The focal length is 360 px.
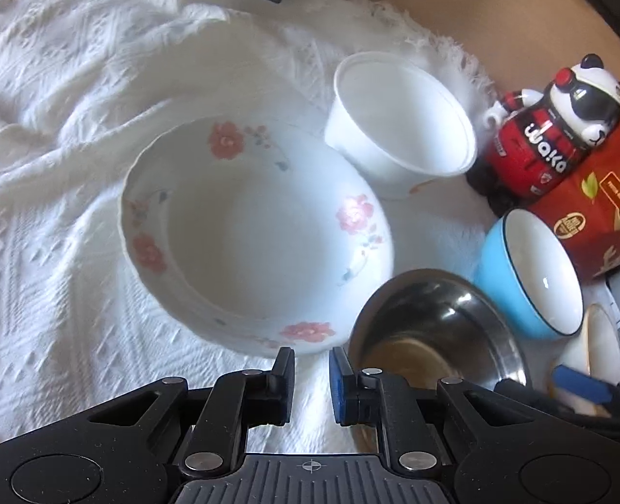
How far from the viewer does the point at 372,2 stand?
0.372 metres

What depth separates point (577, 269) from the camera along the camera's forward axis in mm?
408

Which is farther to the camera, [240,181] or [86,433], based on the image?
[240,181]

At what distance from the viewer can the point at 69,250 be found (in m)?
0.196

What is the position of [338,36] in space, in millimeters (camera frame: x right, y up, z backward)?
(34, 256, -377)

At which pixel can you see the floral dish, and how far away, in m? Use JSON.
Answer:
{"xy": [256, 239], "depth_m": 0.260}

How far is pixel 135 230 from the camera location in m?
0.195

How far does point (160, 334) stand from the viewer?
203 millimetres

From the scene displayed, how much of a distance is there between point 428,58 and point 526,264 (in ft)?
0.893

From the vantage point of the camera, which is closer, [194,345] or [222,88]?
[194,345]

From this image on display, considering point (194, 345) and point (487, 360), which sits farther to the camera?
point (487, 360)

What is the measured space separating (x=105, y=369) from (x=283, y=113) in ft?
0.909

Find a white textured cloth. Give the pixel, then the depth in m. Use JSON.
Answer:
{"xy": [18, 191], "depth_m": 0.191}

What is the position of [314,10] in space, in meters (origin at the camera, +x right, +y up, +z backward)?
(0.005, 0.279, -0.352)

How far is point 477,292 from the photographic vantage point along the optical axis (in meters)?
0.252

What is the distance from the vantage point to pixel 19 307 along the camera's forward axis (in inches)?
6.64

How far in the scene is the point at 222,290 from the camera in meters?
0.231

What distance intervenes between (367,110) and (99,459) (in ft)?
1.131

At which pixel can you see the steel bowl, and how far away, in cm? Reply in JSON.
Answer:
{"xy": [436, 327], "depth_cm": 26.6}

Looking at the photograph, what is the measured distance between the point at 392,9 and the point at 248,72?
204mm
